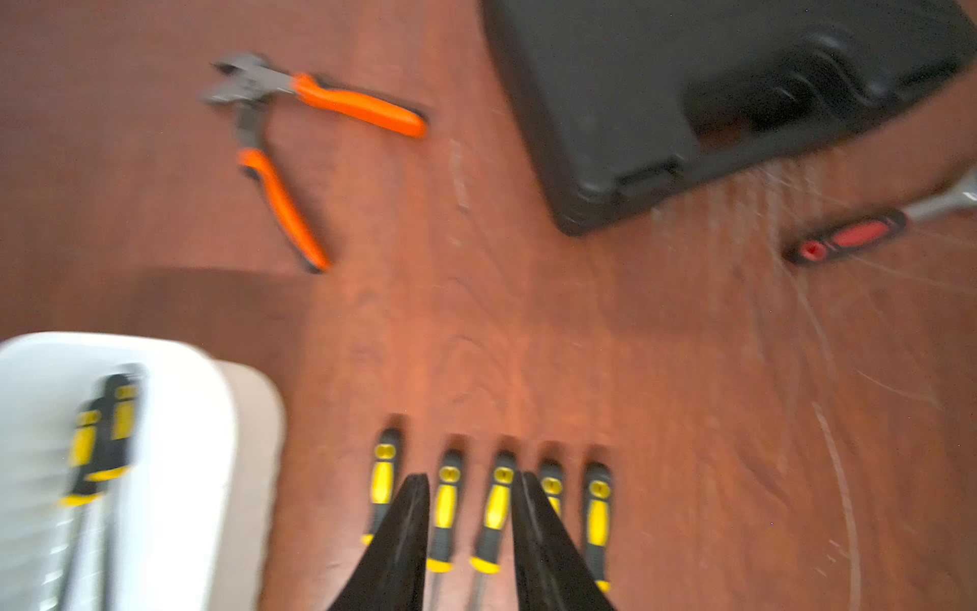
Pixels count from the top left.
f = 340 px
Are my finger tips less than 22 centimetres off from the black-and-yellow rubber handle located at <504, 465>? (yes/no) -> yes
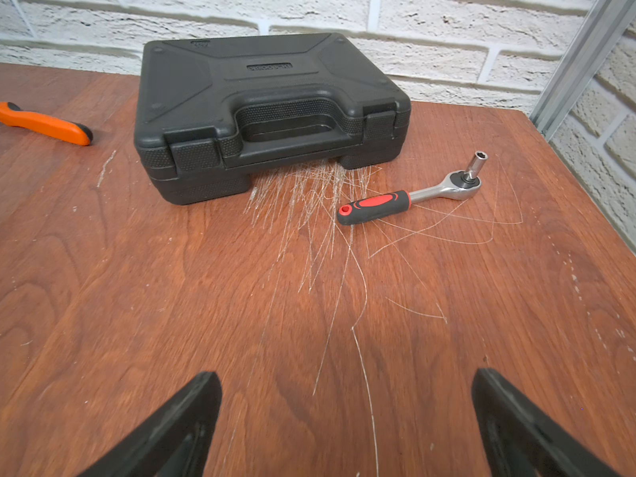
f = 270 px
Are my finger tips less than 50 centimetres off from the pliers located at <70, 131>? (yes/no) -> yes
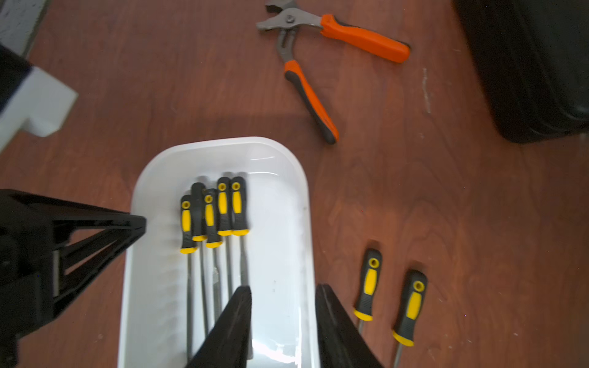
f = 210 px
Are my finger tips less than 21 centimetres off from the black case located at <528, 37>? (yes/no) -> no
